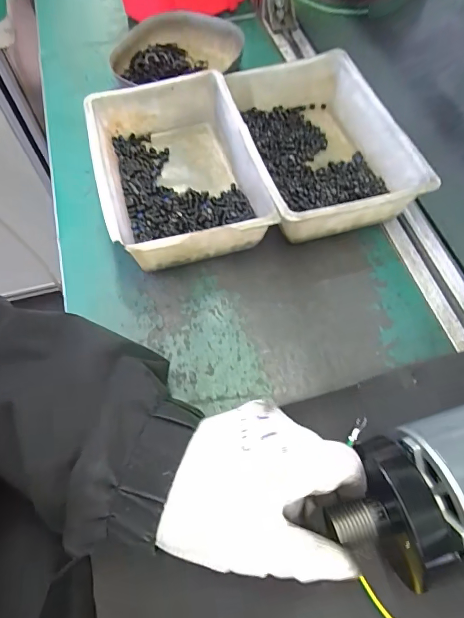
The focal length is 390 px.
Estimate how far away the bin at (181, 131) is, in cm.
38.0
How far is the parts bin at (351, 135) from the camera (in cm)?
38.5
